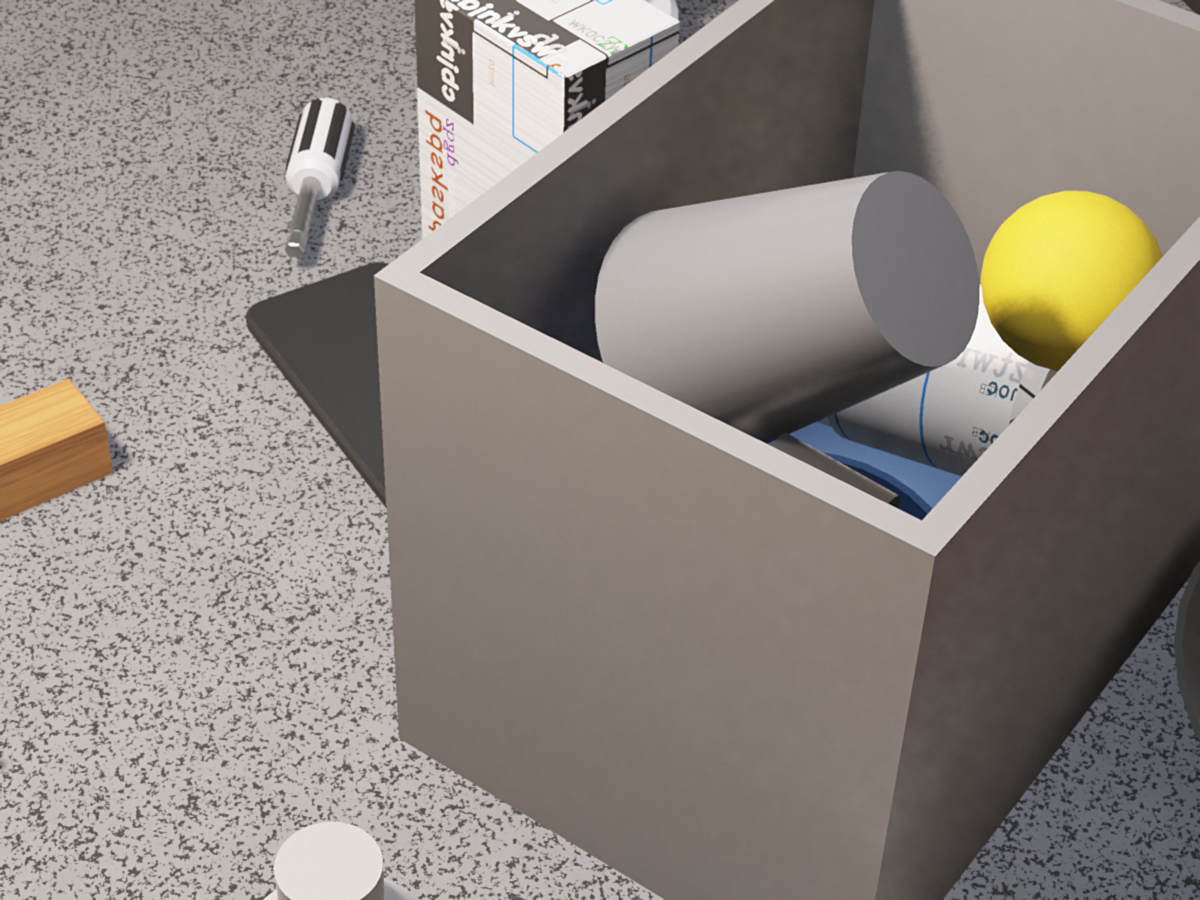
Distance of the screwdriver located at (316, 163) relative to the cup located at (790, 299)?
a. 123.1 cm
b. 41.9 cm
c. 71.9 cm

b. 41.9 cm

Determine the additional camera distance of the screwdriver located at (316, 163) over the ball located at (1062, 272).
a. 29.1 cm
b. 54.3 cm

a. 29.1 cm

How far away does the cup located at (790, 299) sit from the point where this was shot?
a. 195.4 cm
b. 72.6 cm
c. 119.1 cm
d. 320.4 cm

b. 72.6 cm

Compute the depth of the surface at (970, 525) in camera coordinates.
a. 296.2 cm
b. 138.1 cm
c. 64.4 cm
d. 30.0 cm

c. 64.4 cm

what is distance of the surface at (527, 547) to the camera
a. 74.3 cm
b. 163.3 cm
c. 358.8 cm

a. 74.3 cm

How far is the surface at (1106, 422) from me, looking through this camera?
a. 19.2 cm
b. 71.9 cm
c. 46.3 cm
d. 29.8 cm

b. 71.9 cm

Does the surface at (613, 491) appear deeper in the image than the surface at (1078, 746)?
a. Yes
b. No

b. No

